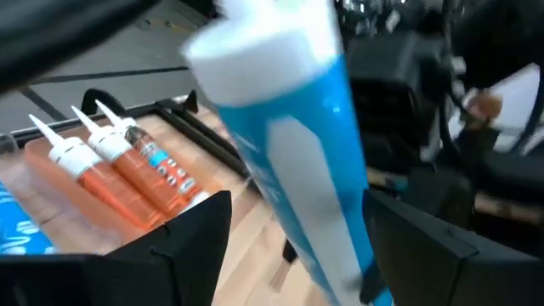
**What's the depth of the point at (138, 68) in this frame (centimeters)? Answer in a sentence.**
The z-distance from the camera to the point at (138, 68) is 284.1 centimetres.

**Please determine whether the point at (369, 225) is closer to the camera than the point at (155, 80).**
Yes

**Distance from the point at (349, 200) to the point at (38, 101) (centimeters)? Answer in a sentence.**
Measured in 3D, the distance from the point at (38, 101) to the point at (349, 200) is 243.4 centimetres.

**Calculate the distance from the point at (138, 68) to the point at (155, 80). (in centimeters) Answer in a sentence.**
In the real scene, the point at (138, 68) and the point at (155, 80) are separated by 22.2 centimetres, point to point.

